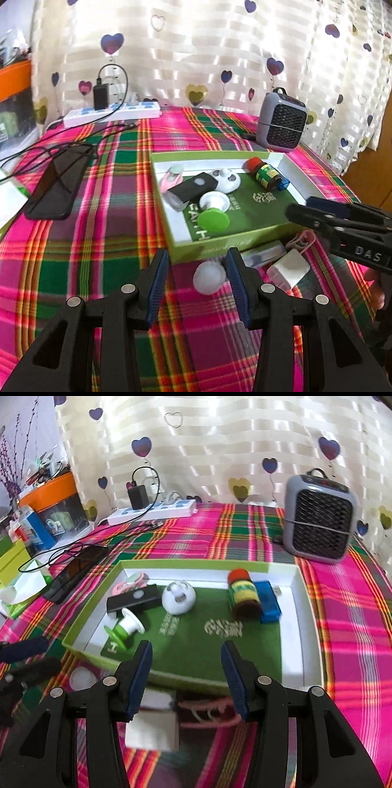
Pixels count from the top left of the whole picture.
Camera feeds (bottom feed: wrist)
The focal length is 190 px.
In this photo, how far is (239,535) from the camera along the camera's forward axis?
333mm

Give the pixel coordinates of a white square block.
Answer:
[153, 730]

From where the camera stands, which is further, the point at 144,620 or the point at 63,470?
the point at 63,470

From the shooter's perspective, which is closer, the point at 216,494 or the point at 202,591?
the point at 202,591

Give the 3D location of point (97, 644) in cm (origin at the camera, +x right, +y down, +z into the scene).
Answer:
(-11.2, 6.0, 18.4)

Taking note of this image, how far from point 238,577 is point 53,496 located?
0.562 meters

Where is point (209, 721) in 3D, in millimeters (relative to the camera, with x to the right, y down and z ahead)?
(12, 96, 114)

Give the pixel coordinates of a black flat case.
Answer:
(133,599)

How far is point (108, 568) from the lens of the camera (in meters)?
0.298

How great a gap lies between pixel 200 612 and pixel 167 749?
5.70 inches

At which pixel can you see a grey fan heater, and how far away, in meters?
(319, 516), 0.202 meters

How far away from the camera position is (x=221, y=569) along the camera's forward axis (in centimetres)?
22.1

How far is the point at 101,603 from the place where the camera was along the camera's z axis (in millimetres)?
213

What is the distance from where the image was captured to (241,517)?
0.400 metres

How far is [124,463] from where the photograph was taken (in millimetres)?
440

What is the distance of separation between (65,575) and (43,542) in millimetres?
319

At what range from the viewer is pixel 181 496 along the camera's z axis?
0.497 m

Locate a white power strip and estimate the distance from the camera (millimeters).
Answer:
(153,512), 435 millimeters

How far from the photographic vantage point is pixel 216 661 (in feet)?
0.532

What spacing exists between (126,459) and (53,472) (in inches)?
9.46

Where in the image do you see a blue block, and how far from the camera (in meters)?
(269, 602), 0.186 meters

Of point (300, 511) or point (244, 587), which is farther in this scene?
point (300, 511)
